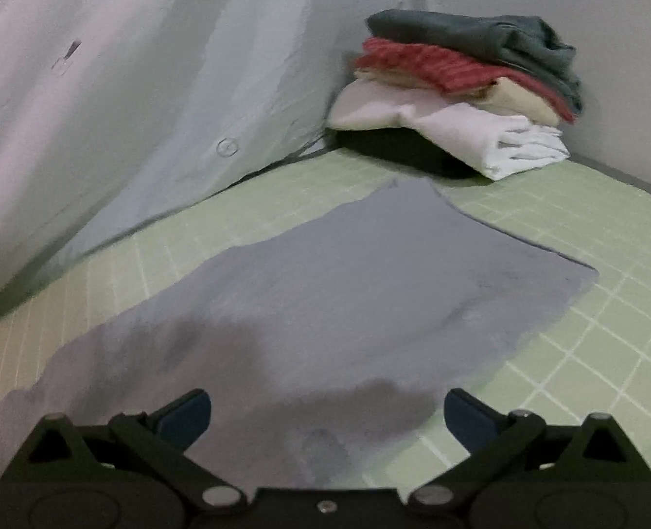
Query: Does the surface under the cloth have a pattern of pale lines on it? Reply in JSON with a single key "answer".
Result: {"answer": "yes"}
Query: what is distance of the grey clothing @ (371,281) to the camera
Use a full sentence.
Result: The distance between the camera and the grey clothing @ (371,281) comes out to 28.3 cm.
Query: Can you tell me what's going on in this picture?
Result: A black two-fingered gripper is over a grey cloth spread on a green checked surface, with a pile of folded fabrics at the back and a pale sheet hanging on the left.
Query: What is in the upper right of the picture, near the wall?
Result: A stack of folded fabric items
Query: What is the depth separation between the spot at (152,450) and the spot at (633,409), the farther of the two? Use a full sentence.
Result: Relative to the camera, the spot at (633,409) is deeper than the spot at (152,450) by 7.5 cm.
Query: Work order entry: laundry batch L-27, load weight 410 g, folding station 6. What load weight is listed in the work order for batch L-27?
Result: The listed load weight is 410 g.
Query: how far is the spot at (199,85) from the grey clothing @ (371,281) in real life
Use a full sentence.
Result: The grey clothing @ (371,281) and the spot at (199,85) are 36.7 cm apart.
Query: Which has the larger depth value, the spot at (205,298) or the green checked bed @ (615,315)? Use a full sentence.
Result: Looking at the spot at (205,298) and the green checked bed @ (615,315), the one further back is the spot at (205,298).
